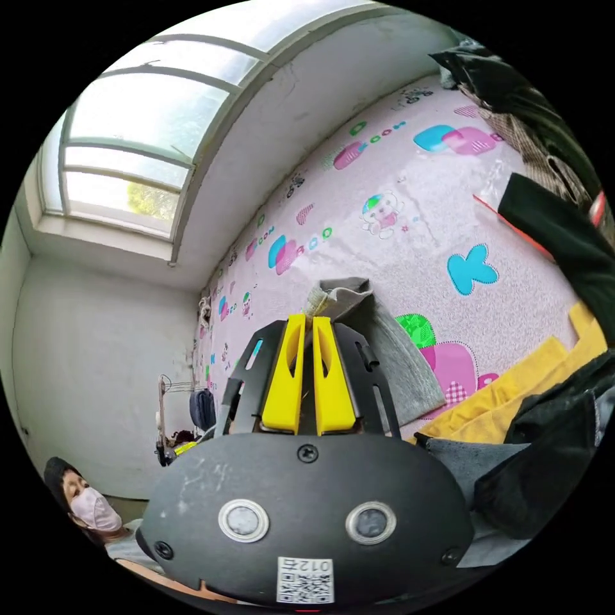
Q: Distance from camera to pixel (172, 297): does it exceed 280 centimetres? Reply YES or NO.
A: NO
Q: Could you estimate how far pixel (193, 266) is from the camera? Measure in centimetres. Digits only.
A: 120.3
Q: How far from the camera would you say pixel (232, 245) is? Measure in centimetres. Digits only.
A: 106.9
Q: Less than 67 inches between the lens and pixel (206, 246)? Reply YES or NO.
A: YES
